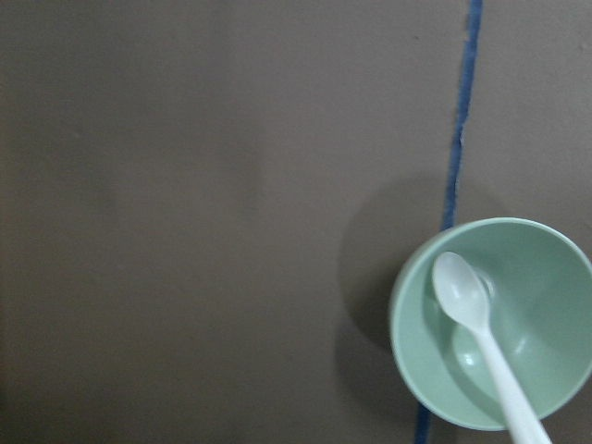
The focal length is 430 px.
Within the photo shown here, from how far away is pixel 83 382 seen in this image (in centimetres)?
31.2

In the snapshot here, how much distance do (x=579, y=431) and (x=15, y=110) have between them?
0.478 m

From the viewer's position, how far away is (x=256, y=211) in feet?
0.992

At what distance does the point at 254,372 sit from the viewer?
12.53 inches

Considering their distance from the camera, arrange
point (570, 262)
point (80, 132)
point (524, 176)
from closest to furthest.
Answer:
point (570, 262)
point (80, 132)
point (524, 176)

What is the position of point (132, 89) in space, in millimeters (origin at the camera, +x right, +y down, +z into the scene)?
(-109, -90, 287)

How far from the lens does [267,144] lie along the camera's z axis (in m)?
0.297

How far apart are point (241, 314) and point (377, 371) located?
0.111 meters

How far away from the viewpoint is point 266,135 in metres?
0.296

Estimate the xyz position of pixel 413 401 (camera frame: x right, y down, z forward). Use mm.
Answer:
(90, 135, 328)

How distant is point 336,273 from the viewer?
31.2 cm

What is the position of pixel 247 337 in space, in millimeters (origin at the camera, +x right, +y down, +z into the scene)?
(-36, 82, 314)

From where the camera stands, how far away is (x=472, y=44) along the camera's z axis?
29.5cm

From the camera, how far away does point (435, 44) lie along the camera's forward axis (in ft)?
0.963

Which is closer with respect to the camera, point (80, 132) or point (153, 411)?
point (80, 132)

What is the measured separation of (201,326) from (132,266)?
0.064 meters

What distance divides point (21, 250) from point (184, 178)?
12.4cm

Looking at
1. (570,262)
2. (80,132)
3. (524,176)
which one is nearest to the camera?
(570,262)

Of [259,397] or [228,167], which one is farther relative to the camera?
[259,397]

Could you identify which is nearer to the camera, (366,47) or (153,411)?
(366,47)

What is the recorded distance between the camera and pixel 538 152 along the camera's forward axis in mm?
308

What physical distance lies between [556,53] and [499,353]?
8.50 inches

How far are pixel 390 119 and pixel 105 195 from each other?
0.667 ft
